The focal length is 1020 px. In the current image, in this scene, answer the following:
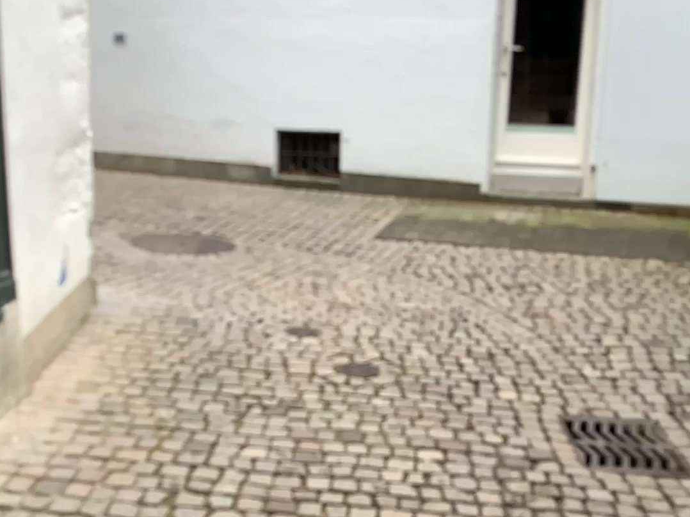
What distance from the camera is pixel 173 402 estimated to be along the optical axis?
157 inches

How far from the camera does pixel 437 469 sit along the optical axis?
3.53m

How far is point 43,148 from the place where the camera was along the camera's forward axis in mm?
4373

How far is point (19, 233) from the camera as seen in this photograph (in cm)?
407

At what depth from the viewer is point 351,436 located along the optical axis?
12.4 feet

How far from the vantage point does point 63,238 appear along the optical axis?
4.74 m

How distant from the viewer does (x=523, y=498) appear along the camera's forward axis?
3343mm

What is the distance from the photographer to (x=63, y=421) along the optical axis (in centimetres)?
370

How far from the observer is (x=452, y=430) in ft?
12.7
